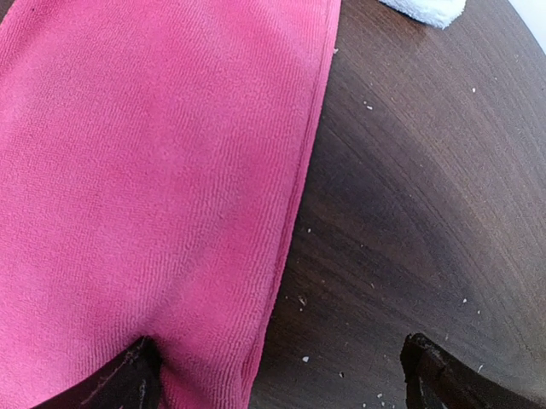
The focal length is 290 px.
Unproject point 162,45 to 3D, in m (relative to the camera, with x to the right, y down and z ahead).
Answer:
(-0.046, -0.064, 0.099)

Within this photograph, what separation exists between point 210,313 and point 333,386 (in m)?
0.078

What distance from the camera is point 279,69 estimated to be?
0.359ft

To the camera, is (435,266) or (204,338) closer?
(204,338)

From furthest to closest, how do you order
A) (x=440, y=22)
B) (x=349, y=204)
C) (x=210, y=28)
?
(x=440, y=22) → (x=349, y=204) → (x=210, y=28)

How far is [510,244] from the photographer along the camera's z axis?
17.3cm

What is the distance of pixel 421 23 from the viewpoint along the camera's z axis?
0.165m

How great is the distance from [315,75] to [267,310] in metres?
0.096

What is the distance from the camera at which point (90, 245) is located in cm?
8.3

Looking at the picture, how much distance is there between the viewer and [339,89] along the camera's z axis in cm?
13.5

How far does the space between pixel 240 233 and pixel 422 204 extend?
0.103m

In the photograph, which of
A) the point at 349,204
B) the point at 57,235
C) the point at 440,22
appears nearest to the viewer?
the point at 57,235

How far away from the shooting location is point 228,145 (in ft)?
0.332

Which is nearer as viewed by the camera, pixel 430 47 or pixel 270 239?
pixel 270 239

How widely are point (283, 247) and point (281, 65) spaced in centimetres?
7.3

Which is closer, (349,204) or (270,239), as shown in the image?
(270,239)

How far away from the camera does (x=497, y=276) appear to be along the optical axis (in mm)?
165

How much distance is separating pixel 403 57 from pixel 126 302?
7.56 inches

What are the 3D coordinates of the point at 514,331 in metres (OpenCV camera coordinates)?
(0.203, 0.111, 0.172)

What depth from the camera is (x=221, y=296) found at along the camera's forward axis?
3.62 inches

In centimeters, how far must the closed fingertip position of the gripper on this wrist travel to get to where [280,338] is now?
2.2

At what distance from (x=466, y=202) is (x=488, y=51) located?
0.551 feet

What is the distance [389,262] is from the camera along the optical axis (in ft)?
0.439

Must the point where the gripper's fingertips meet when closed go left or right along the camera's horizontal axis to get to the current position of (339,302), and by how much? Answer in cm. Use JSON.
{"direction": "right", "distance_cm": 2.6}

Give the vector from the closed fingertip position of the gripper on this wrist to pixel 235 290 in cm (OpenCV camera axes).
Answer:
(-1.6, -2.5, 0.1)

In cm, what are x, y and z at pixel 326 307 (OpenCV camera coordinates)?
(2.2, 4.6, 12.2)

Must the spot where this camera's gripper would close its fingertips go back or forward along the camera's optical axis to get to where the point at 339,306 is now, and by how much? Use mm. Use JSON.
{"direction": "forward", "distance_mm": 31}
